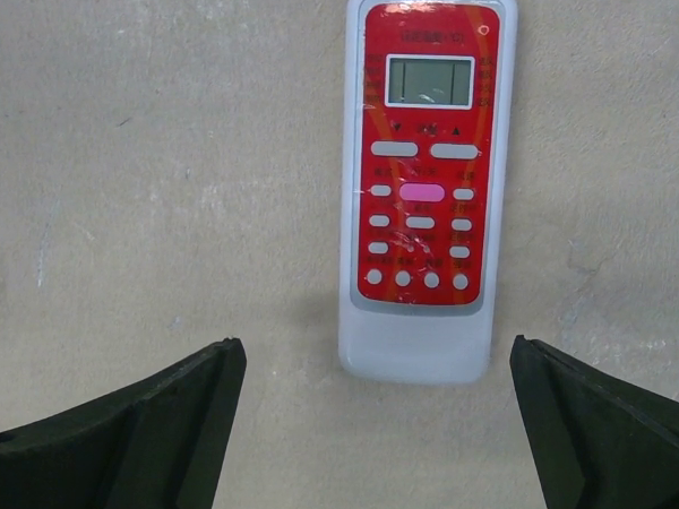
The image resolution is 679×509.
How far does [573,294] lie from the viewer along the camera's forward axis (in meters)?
0.173

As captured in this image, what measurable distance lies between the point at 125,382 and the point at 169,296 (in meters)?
0.042

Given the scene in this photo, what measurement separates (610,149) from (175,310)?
17.1cm

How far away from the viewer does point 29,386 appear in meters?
0.212

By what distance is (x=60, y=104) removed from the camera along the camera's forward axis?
0.621 feet

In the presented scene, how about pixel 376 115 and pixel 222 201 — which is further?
pixel 222 201

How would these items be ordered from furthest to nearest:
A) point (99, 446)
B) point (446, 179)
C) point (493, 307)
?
point (493, 307)
point (446, 179)
point (99, 446)

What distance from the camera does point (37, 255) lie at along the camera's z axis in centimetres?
20.1

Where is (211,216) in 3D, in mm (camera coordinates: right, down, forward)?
(-47, -14, 188)

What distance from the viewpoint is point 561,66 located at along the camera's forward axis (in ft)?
0.528

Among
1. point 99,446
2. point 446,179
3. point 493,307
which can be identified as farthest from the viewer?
point 493,307

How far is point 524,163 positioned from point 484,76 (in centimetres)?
3.6

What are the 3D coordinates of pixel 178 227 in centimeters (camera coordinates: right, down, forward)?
(-6.0, -1.0, 19.1)

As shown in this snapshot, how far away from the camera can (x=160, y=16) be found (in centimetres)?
17.9

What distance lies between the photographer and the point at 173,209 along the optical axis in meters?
0.190

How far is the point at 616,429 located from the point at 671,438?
0.048ft

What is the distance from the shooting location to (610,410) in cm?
8.3

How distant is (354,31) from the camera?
15.5 centimetres

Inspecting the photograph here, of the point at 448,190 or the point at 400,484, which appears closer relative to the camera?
the point at 448,190

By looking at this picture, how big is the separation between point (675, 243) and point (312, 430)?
6.05 inches

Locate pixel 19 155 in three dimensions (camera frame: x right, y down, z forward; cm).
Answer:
(-12.0, -3.7, 19.5)

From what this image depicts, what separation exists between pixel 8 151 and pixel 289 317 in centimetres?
12.3

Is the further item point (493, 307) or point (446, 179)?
point (493, 307)
